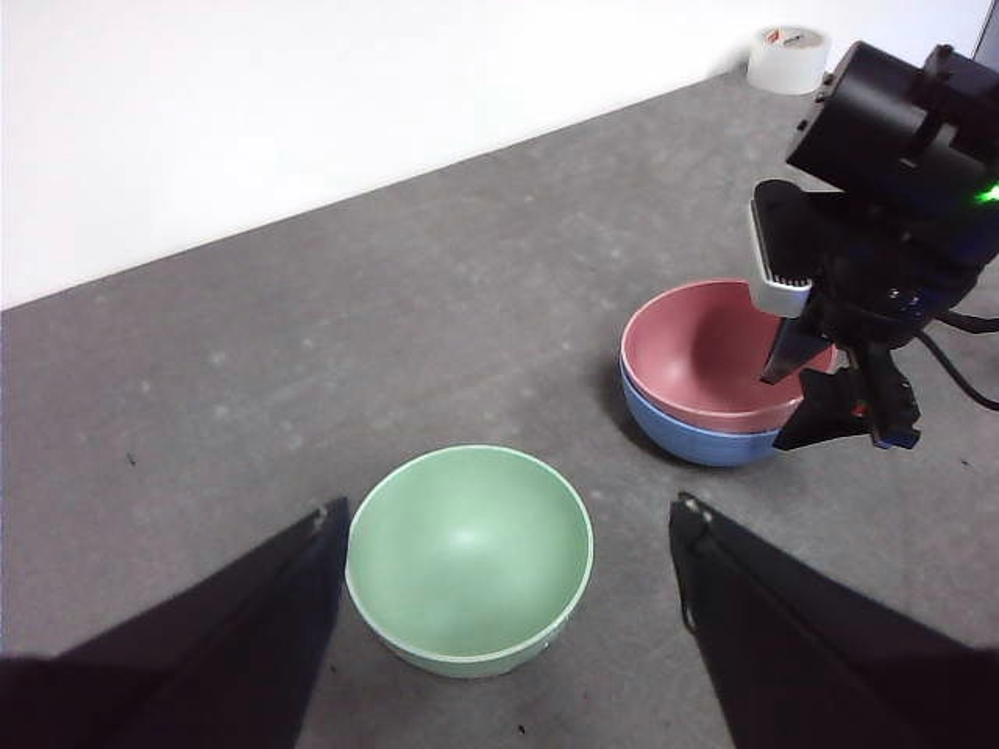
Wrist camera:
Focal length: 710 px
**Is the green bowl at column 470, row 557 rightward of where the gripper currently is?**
No

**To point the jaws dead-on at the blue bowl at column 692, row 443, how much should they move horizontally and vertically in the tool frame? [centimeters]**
Go 13.2 centimeters to the right and 15.7 centimeters down.

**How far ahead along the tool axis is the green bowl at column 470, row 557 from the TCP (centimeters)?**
Roughly 29.5 centimeters.

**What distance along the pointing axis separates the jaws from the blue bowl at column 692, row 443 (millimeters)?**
Roughly 355 millimeters.

